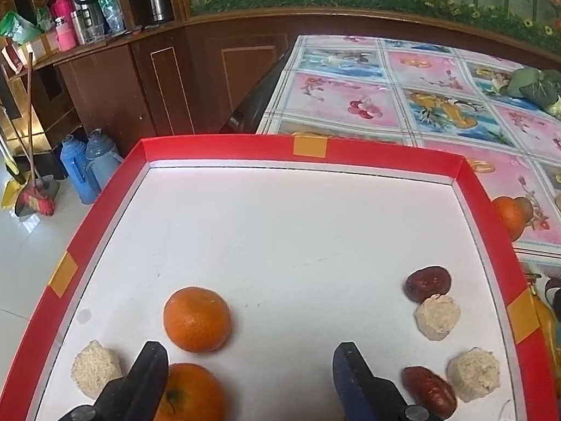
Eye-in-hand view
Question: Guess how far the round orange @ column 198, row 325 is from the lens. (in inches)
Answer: About 5.5 inches

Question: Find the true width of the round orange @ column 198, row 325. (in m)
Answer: About 0.030 metres

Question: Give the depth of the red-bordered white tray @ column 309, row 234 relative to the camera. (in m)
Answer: About 0.203 metres

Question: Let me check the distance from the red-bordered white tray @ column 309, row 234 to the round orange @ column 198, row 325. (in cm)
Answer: About 9.6 centimetres

